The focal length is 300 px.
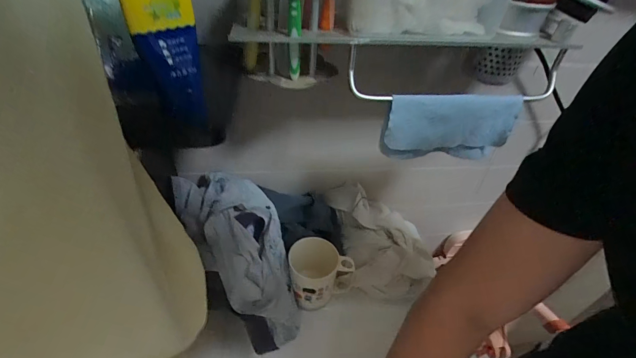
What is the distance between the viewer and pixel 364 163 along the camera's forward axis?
560 millimetres

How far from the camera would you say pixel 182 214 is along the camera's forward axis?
467mm

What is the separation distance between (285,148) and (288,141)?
0.053ft

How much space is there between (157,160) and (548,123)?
2.182ft

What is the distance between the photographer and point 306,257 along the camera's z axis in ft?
1.786

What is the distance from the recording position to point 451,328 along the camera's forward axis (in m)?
0.301

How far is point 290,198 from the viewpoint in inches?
21.90

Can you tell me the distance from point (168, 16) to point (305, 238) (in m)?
0.381

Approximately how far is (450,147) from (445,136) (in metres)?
0.024

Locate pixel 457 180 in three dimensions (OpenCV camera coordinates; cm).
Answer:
(28.0, 0.3, 61.1)

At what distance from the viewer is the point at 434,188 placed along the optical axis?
0.626m

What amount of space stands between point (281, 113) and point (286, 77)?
0.099 metres

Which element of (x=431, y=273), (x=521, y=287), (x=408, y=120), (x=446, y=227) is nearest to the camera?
(x=521, y=287)

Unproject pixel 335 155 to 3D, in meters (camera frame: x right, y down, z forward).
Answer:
(0.031, -0.042, 0.539)

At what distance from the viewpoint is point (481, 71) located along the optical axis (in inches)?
15.01

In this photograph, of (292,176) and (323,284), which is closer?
(323,284)

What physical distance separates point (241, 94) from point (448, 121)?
27.0cm

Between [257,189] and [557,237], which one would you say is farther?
[257,189]

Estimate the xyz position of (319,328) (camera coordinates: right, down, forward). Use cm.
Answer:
(0.2, 26.9, 54.6)

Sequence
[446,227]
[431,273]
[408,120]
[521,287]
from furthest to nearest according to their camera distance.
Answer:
[446,227] > [431,273] > [408,120] > [521,287]

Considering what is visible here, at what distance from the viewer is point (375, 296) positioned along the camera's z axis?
1.770 feet

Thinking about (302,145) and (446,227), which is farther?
(446,227)

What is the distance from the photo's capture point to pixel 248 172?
1.786ft
